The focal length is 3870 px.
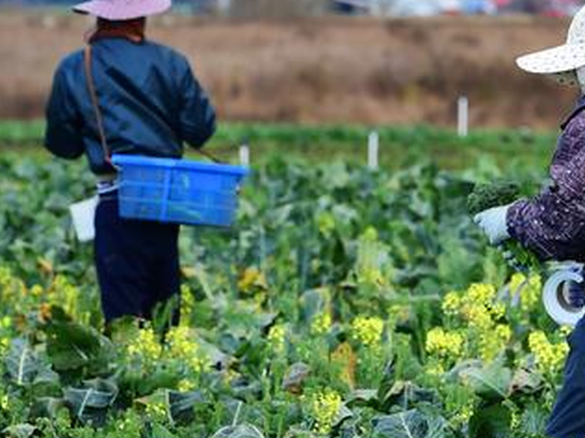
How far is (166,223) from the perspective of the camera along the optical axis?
57.2 ft

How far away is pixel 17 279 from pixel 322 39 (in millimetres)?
52026

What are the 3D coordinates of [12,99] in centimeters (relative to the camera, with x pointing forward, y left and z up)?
(6437, 465, 199)

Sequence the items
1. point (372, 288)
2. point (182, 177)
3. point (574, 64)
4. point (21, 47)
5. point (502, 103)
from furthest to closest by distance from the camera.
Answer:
point (21, 47), point (502, 103), point (372, 288), point (182, 177), point (574, 64)

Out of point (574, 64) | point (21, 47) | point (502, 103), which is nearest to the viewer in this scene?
point (574, 64)

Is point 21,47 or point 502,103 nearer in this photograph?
point 502,103

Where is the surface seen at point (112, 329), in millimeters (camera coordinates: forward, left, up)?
(16373, 760, -466)

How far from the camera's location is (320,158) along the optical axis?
48063mm

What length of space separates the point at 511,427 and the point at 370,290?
7.26m

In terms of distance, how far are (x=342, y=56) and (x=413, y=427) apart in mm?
53525

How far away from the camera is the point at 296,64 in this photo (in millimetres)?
65619

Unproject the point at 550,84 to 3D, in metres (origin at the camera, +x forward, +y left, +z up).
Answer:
(63.21, -4.22, 2.20)

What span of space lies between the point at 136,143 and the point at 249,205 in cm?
1043

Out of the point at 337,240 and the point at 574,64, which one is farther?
the point at 337,240

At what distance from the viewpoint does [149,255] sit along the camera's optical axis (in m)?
17.5

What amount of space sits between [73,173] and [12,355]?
54.8 feet

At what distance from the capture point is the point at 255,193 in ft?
92.1

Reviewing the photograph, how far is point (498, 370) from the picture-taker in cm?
1433

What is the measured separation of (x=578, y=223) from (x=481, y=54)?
177ft

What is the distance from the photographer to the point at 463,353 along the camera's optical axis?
15963 mm

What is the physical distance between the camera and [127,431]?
12.6 meters

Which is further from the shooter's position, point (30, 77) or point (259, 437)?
point (30, 77)

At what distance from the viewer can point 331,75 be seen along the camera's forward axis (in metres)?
64.7
